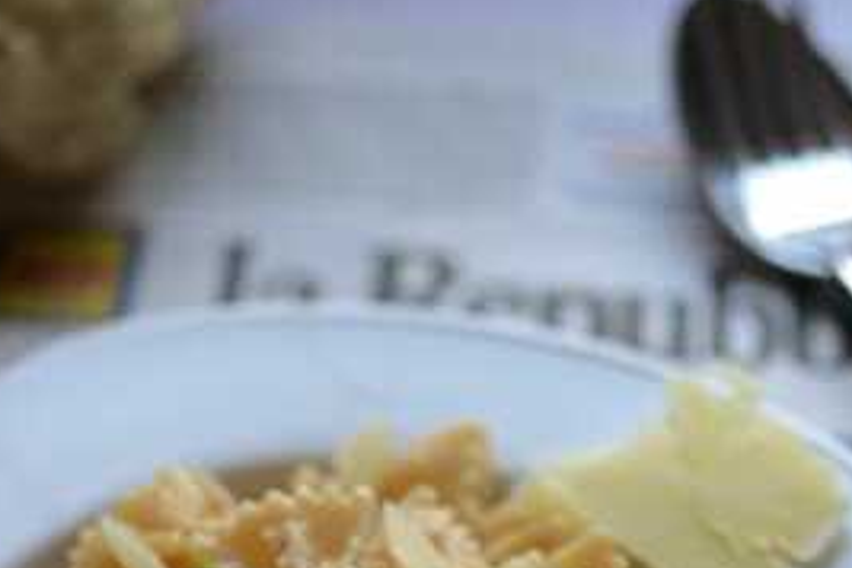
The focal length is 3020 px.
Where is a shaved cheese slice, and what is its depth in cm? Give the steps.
Location: (716, 502)
Endpoints: (572, 457), (824, 550)
Size in the image = √((824 - 572)² + (550 - 457)²) = 269 px
True size ≈ 5.3 cm
Distance from the camera = focal length · true size / size in the image = 3020 · 5.3 / 269 = 59.5 cm
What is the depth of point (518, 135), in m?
0.78
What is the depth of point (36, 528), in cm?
61.1
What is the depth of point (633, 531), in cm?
60.1
